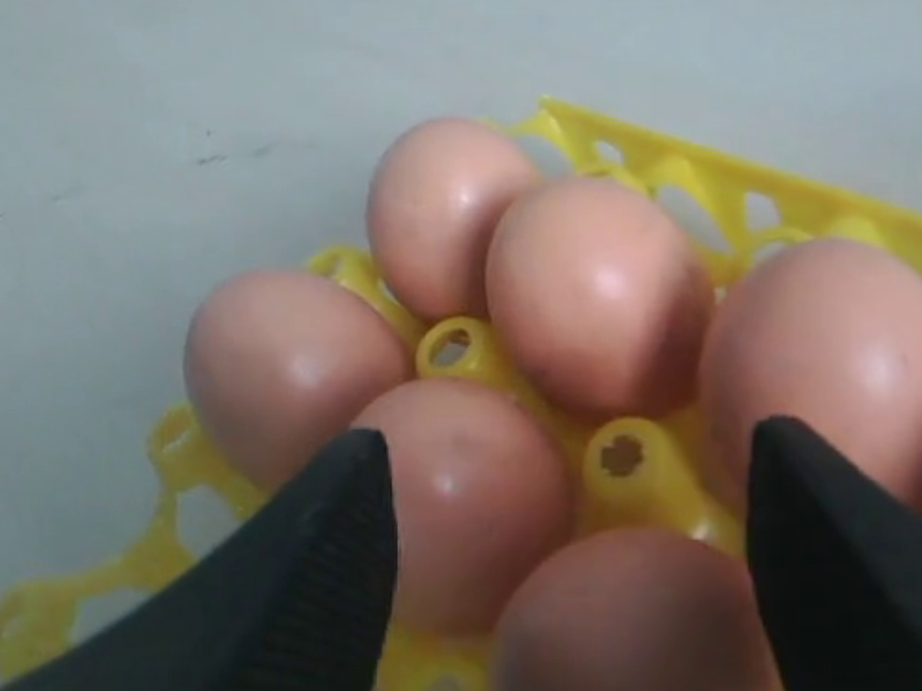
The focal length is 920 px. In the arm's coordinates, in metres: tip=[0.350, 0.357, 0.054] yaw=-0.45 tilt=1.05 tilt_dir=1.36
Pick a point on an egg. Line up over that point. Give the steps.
Egg: at (626, 628)
Spot straight below the gripper: (597, 522)
Error right in the image ~ 0.006 m
Error up in the image ~ -0.016 m
Image right, in the arm's axes = (cos(yaw), sin(yaw)) = (cos(-0.45), sin(-0.45)) = (0.900, -0.435)
Image up, in the arm's axes = (-sin(yaw), cos(yaw)) = (0.435, 0.900)
Move = error right * image right + error up * image up = 0.006 * (0.900, -0.435) + (-0.016) * (0.435, 0.900) = (-0.002, -0.017) m
Goal = tip + move = (0.350, 0.357) + (-0.002, -0.017) = (0.348, 0.340) m
Length of the move = sqrt((-0.002)**2 + (-0.017)**2) = 0.017 m
Already lined up (within 0.02 m)? 0.017 < 0.02, so yes
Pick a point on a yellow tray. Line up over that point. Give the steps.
Yellow tray: at (803, 206)
Spot straight below the gripper: (597, 522)
Error right in the image ~ 0.035 m
Error up in the image ~ 0.077 m
Image right, in the arm's axes = (cos(yaw), sin(yaw)) = (cos(-0.45), sin(-0.45)) = (0.900, -0.435)
Image up, in the arm's axes = (-sin(yaw), cos(yaw)) = (0.435, 0.900)
Move = error right * image right + error up * image up = 0.035 * (0.900, -0.435) + 0.077 * (0.435, 0.900) = (0.065, 0.054) m
Goal = tip + move = (0.350, 0.357) + (0.065, 0.054) = (0.415, 0.411) m
Length of the move = sqrt(0.065**2 + 0.054**2) = 0.085 m
Already lined up (within 0.02 m)? 0.085 >= 0.02, so no
